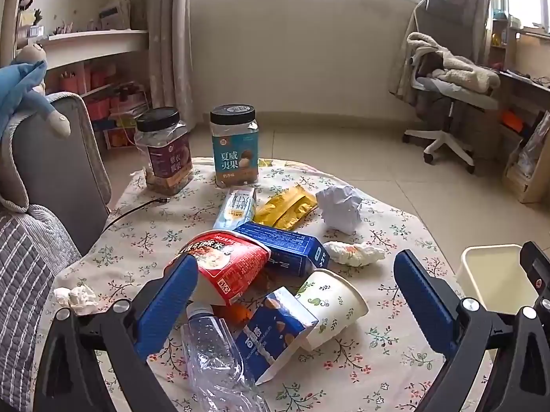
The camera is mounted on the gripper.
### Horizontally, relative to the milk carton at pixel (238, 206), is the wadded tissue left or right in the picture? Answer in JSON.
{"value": "right"}

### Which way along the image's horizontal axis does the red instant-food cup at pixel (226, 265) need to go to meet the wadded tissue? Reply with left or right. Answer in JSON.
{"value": "right"}

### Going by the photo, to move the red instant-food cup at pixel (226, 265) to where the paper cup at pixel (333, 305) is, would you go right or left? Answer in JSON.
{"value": "right"}

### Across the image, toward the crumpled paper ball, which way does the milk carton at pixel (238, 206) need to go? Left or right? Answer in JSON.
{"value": "right"}

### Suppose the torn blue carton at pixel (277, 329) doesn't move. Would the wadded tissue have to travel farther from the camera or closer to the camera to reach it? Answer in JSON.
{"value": "closer"}

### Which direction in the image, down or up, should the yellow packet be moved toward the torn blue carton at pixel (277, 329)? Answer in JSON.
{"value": "down"}

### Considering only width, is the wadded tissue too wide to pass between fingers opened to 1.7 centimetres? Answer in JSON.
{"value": true}

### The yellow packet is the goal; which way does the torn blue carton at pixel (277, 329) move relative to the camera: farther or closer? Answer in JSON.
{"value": "farther"}

